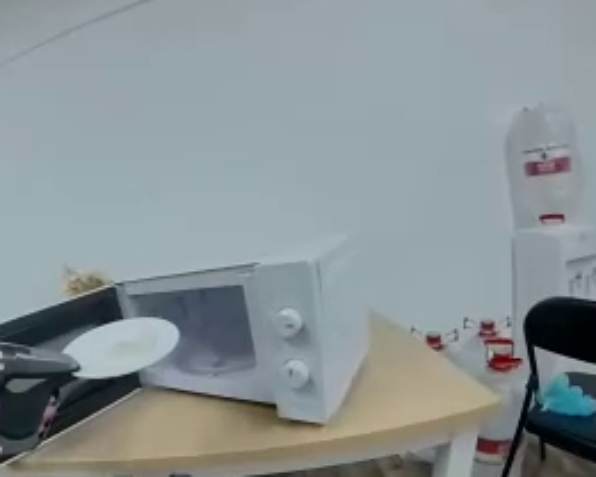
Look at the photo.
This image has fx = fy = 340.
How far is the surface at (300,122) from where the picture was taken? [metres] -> About 1.44m
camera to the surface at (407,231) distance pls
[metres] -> About 1.50m
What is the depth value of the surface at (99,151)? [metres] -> About 1.30m
